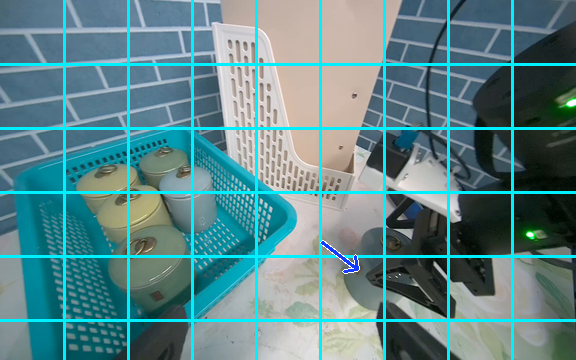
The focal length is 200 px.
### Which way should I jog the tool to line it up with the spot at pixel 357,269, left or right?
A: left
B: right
B

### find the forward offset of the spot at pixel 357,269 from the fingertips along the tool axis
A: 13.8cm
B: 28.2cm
A

